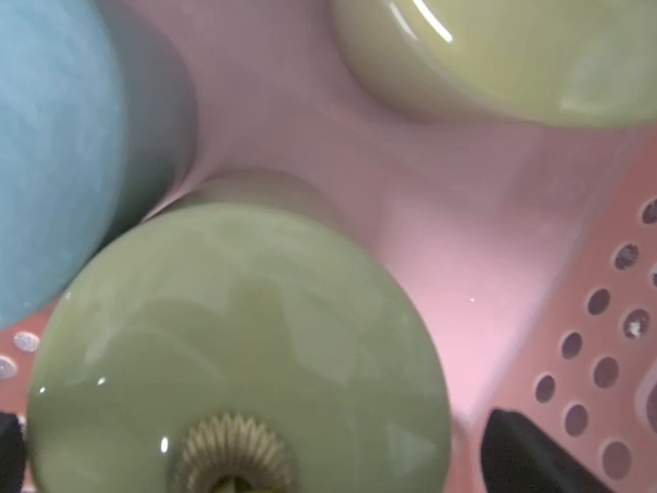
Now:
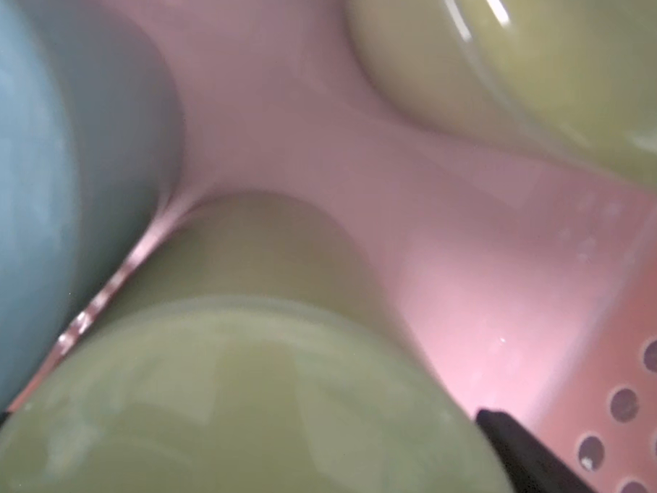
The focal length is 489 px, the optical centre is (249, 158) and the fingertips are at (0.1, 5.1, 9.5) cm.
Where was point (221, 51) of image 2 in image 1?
[230, 54]
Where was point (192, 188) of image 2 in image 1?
[203, 166]
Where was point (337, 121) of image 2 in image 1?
[329, 116]
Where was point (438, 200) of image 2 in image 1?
[415, 184]
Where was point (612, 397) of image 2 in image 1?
[563, 341]
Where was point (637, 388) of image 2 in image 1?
[581, 330]
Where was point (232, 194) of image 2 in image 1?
[238, 170]
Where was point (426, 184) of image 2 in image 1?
[406, 171]
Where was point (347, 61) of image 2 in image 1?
[336, 64]
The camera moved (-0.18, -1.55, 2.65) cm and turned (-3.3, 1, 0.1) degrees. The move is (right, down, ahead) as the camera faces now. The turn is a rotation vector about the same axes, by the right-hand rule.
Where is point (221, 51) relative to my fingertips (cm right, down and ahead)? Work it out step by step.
In image 1: (230, 54)
Lens distortion: small
Without the rotation = (230, 54) rotated by (3.3, -1, -0.1) degrees = (221, 24)
Parallax in y = 24 − 51 = -27 px
Pixels from centre = 24 − 158 = -134 px
Depth = (focal length × move down − pixels from centre × move ahead) / parallax = (489 × (-1.55) − (-134) × 2.65) / (-27) = (-757.95 − (-355.1)) / (-27) = -402.85 / (-27) = 14.9 cm
Right of the camera ≈ -0.8 cm
Down from the camera ≈ -3.0 cm
From the fingertips = (right, down, depth) − fingertips = (-0.8, -3.0, 14.9) − (0.1, 5.1, 9.5) = (-0.9, -8.1, 5.4) cm
Would closing now pinch that exact spot? no
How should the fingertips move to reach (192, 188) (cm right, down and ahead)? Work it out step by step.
In image 1: (203, 166)
Lens distortion: small
Without the rotation = (203, 166) rotated by (3.3, -1, -0.1) degrees = (194, 138)
Parallax in y = 138 − 188 = -50 px
Pixels from centre = 138 − 158 = -20 px
Depth = (focal length × move down − pixels from centre × move ahead) / parallax = (489 × (-1.55) − (-20) × 2.65) / (-50) = (-757.95 − (-53)) / (-50) = -704.95 / (-50) = 14.1 cm
Right of the camera = (x − centre x) × depth / focal length = (192 − 249) × 14.1 / 489 = -1.6 cm
Down from the camera = (y − centre y) × depth / focal length = (188 − 158) × 14.1 / 489 = 0.9 cm
From the fingertips = (right, down, depth) − fingertips = (-1.6, 0.9, 14.1) − (0.1, 5.1, 9.5) = (-1.7, -4.2, 4.6) cm
Would closing now pinch that exact spot? no
